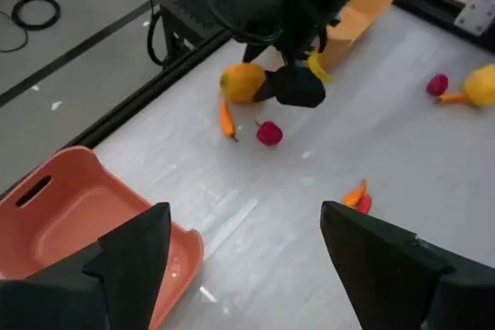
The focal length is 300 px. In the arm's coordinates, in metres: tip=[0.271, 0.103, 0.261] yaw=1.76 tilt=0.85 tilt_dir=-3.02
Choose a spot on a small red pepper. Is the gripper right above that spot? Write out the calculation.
Small red pepper: pixel (364, 201)
Where the gripper would land: (211, 294)
Offset right in the image ≈ 0.198 m
Offset up in the image ≈ 0.111 m
Image right, in the arm's axes = (cos(yaw), sin(yaw)) = (cos(1.76), sin(1.76)) = (-0.188, 0.982)
Image up, in the arm's axes = (-sin(yaw), cos(yaw)) = (-0.982, -0.188)
Move = offset right × image right + offset up × image up = 0.198 × (-0.188, 0.982) + 0.111 × (-0.982, -0.188) = (-0.146, 0.174) m
Goal = tip + move = (0.271, 0.103) + (-0.146, 0.174) = (0.125, 0.277) m
Length of the move = √((-0.146)² + 0.174²) = 0.227 m
Lined up (within 0.02 m)? 0.227 ≥ 0.02, so no
